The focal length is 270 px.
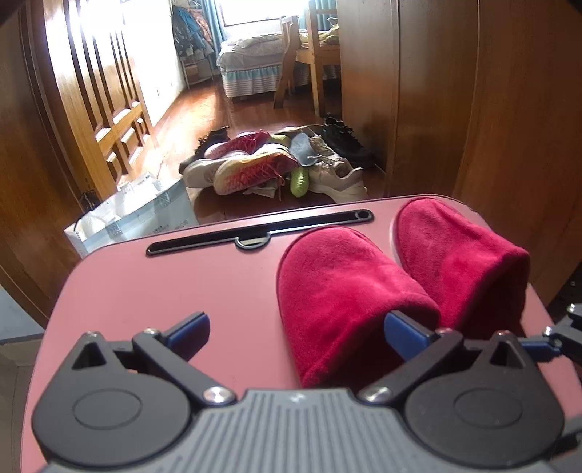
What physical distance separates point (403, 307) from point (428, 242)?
0.10 m

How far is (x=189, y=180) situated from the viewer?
2.770 ft

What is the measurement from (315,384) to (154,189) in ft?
1.41

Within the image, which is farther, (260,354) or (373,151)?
(373,151)

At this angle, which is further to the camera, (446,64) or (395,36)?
(395,36)

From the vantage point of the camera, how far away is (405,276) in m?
0.19

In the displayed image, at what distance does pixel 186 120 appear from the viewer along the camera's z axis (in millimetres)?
1744

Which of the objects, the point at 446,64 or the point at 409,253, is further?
the point at 446,64

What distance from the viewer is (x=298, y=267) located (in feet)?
0.77

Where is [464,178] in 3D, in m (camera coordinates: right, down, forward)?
(0.256, -0.110, 0.346)

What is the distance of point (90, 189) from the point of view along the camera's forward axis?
0.50m

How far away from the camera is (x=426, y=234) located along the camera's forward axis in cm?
23.4

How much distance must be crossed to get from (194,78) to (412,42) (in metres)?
3.70

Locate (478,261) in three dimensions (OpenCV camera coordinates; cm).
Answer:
(14.5, 0.8, 18.1)

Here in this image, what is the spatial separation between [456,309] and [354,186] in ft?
1.89

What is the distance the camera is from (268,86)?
1832 millimetres

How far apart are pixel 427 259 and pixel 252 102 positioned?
2.05 m

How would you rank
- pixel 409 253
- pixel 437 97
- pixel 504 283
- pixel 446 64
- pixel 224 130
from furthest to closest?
pixel 224 130, pixel 437 97, pixel 446 64, pixel 409 253, pixel 504 283

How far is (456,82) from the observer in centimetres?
32.1

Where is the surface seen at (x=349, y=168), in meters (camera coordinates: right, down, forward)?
(0.151, -0.233, 0.733)

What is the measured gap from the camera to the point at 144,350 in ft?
0.25

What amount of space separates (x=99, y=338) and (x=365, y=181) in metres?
0.85

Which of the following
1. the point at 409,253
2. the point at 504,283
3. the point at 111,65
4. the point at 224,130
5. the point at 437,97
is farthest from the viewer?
the point at 224,130
